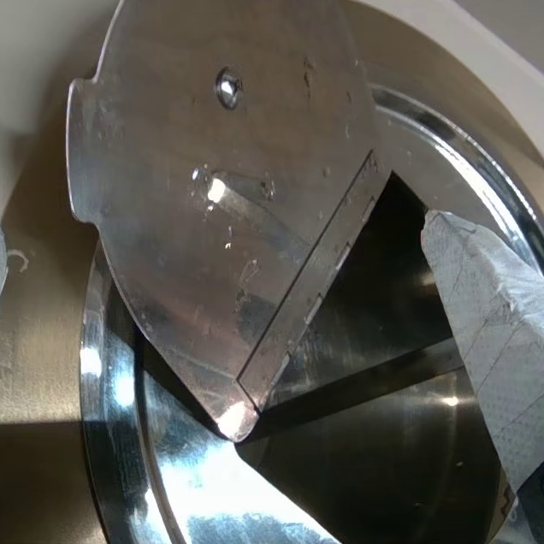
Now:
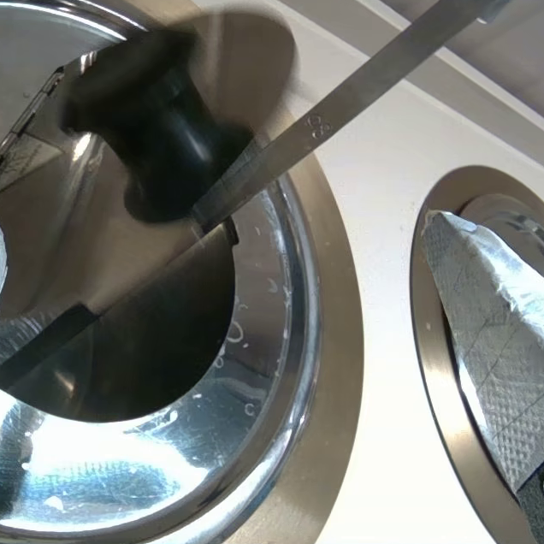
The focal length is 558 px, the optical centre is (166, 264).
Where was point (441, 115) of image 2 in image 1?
out of view
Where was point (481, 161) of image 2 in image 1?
out of view
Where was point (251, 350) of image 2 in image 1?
out of view
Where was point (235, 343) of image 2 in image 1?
hidden
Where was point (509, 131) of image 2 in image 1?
out of view
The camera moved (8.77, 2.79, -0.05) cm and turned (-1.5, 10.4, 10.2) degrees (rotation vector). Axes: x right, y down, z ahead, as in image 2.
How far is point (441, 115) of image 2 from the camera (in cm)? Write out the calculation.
Same point in image 1: out of view, so can't triangulate
Depth ≈ 42.6 cm
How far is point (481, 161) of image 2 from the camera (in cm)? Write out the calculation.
Same point in image 1: out of view, so can't triangulate
Depth ≈ 43.8 cm
